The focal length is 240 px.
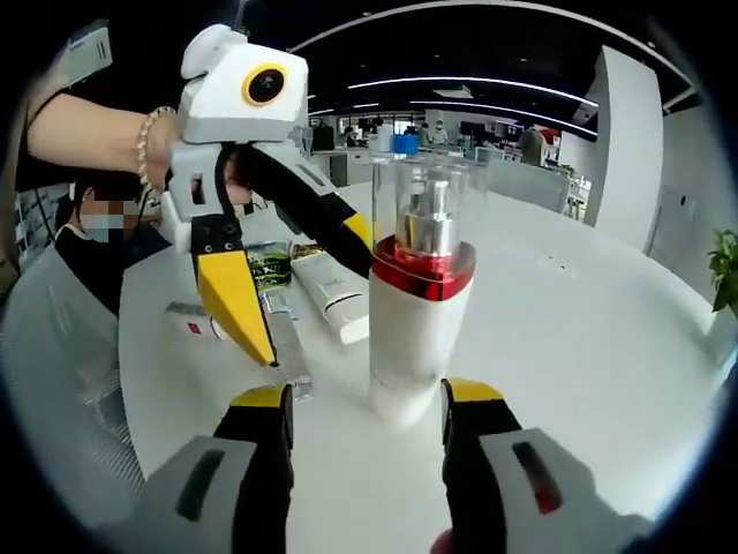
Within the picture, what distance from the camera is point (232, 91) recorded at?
8.6cm

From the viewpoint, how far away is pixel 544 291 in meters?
0.28

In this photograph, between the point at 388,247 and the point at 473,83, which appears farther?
the point at 473,83

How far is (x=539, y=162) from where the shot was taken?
8.880 feet

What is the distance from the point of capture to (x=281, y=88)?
0.340ft

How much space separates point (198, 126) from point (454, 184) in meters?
0.13

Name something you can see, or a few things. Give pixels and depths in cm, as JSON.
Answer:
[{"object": "green packet", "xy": [268, 264], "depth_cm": 34.3}, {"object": "white tube", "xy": [330, 298], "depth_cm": 23.3}]

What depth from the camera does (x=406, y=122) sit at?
15.001 feet

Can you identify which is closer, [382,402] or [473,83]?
[382,402]

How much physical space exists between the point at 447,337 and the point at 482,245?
369 mm

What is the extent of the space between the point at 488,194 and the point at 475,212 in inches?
12.98

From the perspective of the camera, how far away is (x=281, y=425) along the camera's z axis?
7.0 cm

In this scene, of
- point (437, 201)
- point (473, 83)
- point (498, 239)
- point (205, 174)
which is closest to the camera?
point (437, 201)

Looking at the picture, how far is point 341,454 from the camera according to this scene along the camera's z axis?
129 mm

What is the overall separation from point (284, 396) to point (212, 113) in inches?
5.70

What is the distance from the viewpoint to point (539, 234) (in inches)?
18.84

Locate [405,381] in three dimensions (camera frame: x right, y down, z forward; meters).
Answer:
(0.019, 0.053, 0.113)

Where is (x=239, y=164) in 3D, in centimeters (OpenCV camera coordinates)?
(-8.8, -7.6, 13.7)
